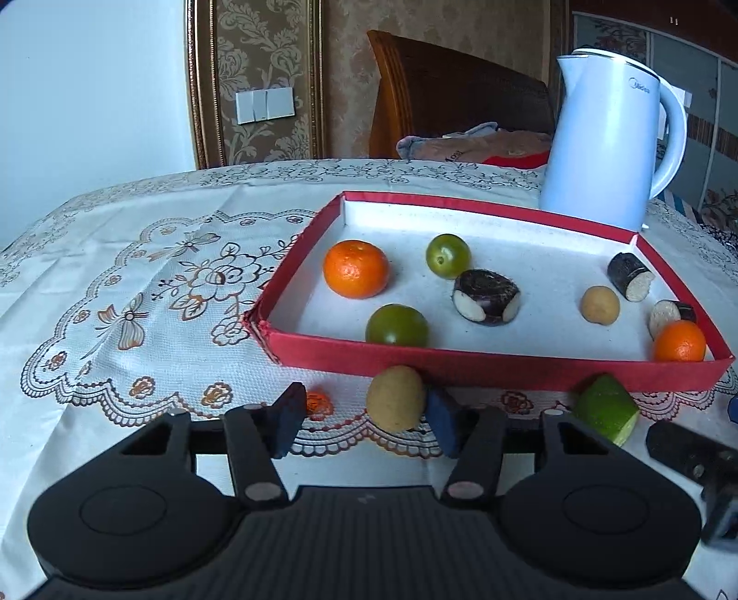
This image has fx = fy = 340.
(1) Relative to the camera, is the surface at (107, 87) farther off than the surface at (461, 75)? True or false?
Solution: False.
(2) What's the camera's distance to the surface at (373, 325) in cm? A rough figure will do.
Solution: 17cm.
(3) What's farther from the viewpoint: the surface at (120, 104) or the surface at (522, 131)?
Solution: The surface at (522, 131).
(4) How far from the camera would you say the surface at (502, 95) is in cm? A rough figure will do.
Solution: 144cm.
(5) Find the distance between the surface at (168, 562) and the camera. (in cm) A rough figure will do.
Solution: 4cm.
(6) Any idea how far the surface at (522, 131) is from the surface at (502, 95) in cm? A rough figure will do.
Solution: 23cm.
